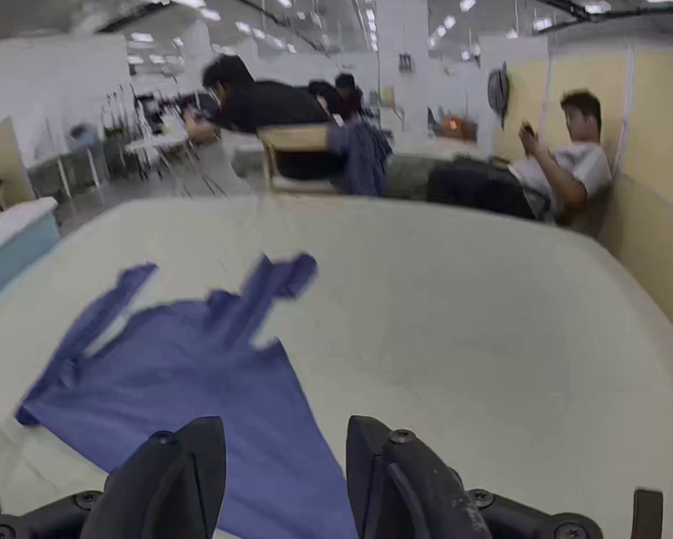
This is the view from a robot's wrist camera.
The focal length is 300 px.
> How far back from the lens is the point at (170, 411) (cm)?
~33.8 centimeters
> Quick one: depth of the point at (167, 186) (cm)?
~324.7 centimeters
> what is distance of the point at (528, 425) to the camera
Give it in cm.
~33.4 centimeters
> What's the straight distance from the point at (63, 284) over to the point at (170, 411) (cm)?
~58.0 centimeters
> Does the point at (150, 293) sit beyond the 100 centimeters mark from the camera?
No
> how far between the point at (150, 293) and the point at (167, 186)
Give it in cm.
~333.8 centimeters
> Need to know the nearer one: the point at (274, 239) or the point at (281, 496).
The point at (281, 496)
